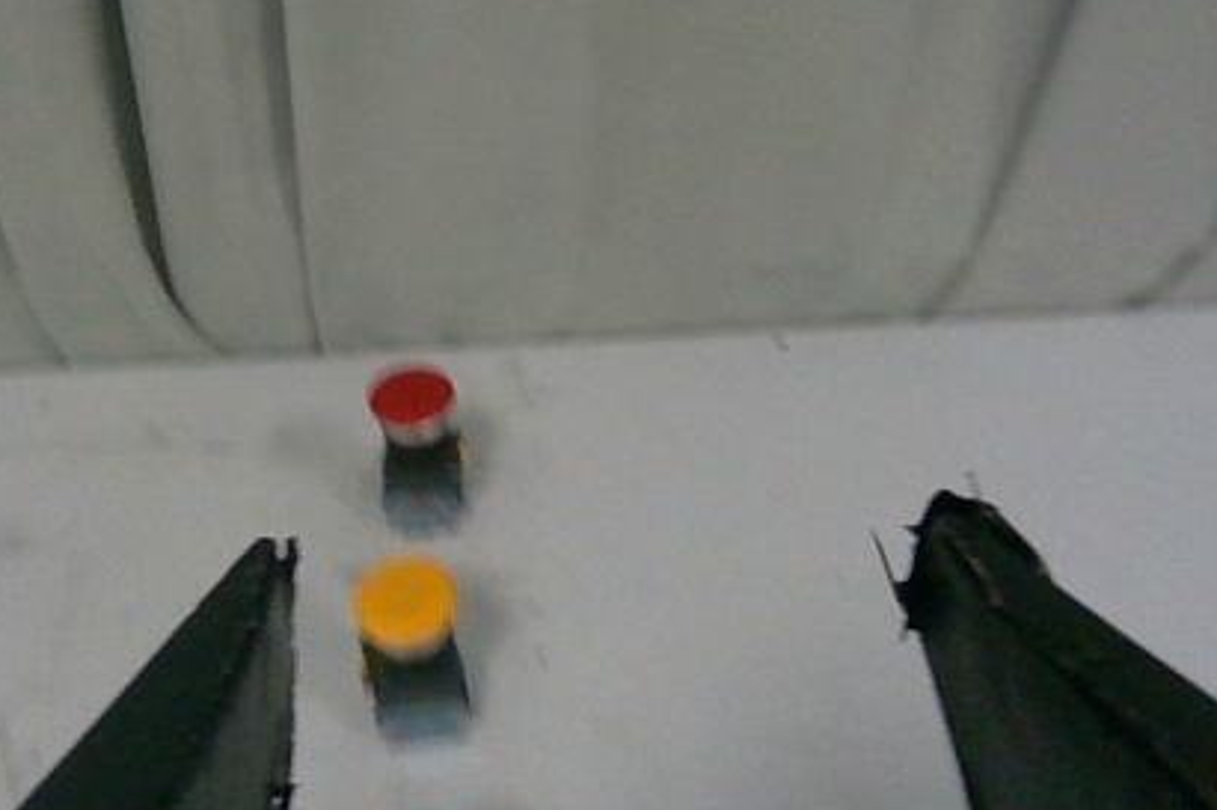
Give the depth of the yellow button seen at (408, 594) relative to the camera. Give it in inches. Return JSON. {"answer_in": 16.8}
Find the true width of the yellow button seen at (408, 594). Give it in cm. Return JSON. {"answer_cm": 3.6}
